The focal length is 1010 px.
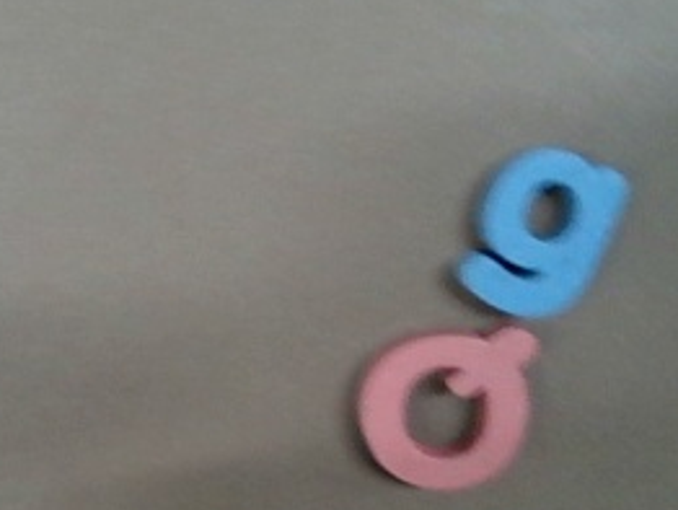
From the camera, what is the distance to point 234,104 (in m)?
0.201

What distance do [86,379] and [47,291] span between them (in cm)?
2.0

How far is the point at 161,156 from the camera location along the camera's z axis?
0.200 m

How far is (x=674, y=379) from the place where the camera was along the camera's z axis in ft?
0.712

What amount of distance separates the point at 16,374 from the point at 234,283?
4.9cm

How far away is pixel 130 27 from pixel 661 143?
107mm

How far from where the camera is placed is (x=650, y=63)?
0.209 m

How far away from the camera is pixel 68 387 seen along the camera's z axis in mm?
203

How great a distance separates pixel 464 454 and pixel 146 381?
0.066 m

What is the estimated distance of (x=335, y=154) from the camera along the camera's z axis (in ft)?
0.669

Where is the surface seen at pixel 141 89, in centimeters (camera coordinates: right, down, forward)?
(-4.0, -3.3, 19.8)

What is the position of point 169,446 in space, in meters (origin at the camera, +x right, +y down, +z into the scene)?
(-0.036, 0.040, 0.207)

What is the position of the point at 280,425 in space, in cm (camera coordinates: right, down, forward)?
(-1.3, 3.6, 20.9)

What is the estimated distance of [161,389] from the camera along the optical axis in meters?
0.205

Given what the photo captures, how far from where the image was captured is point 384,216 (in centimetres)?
20.6

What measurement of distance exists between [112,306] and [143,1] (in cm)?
6.1

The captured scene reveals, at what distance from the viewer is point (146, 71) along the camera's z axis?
198 millimetres
